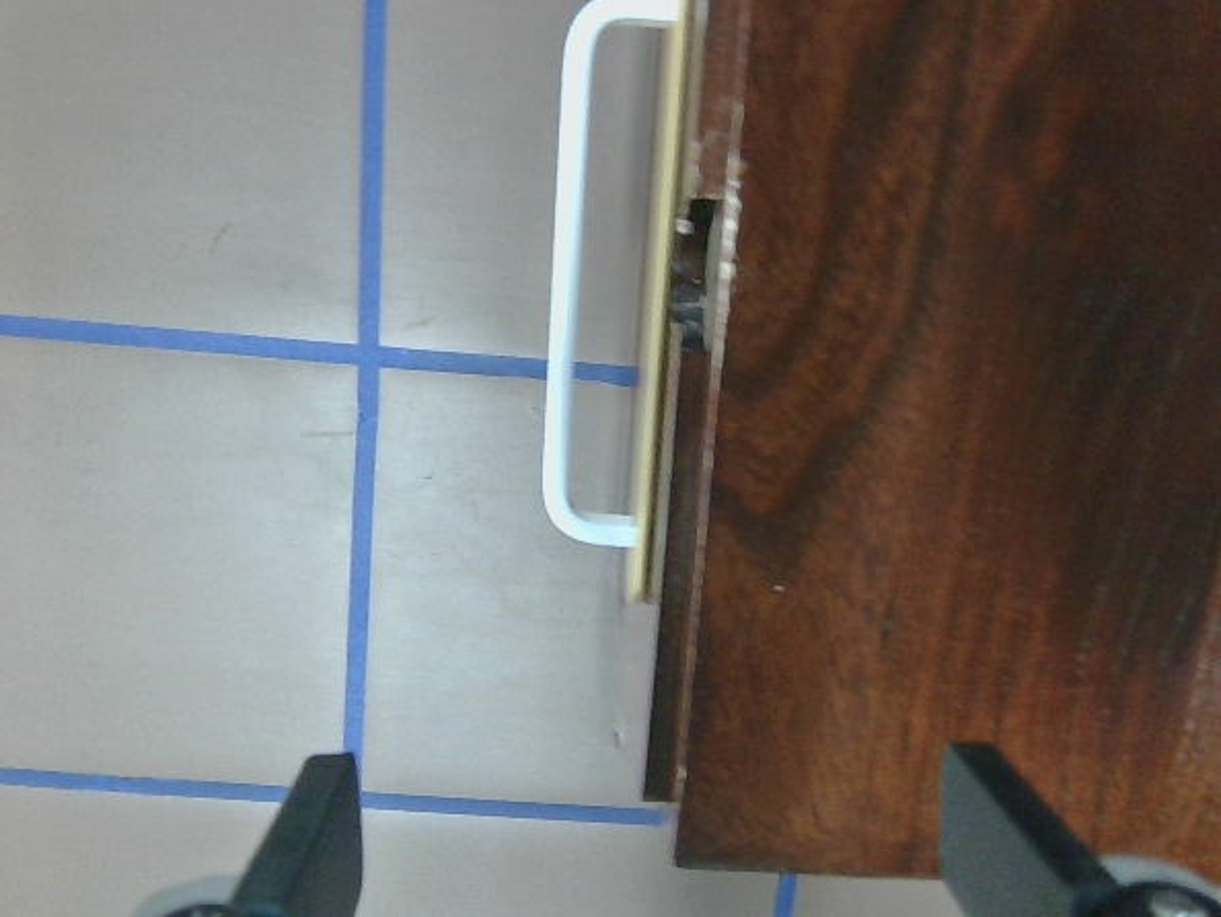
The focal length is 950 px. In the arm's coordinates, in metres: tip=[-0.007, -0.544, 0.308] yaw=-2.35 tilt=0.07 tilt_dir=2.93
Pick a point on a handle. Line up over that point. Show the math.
Handle: at (619, 7)
Where the gripper would land: (594, 528)
Gap right in the image: about 0.009 m
Gap up in the image: about 0.157 m
Image right, in the arm's axes = (cos(yaw), sin(yaw)) = (cos(-2.35), sin(-2.35)) = (-0.703, -0.711)
Image up, in the arm's axes = (-sin(yaw), cos(yaw)) = (0.711, -0.703)
Move = gap right * image right + gap up * image up = 0.009 * (-0.703, -0.711) + 0.157 * (0.711, -0.703) = (0.105, -0.117) m
Target = tip + move = (-0.007, -0.544) + (0.105, -0.117) = (0.098, -0.661) m
Length of the move = sqrt(0.105^2 + (-0.117)^2) = 0.157 m
Lined up already (within 0.02 m)? 0.157 >= 0.02, so no
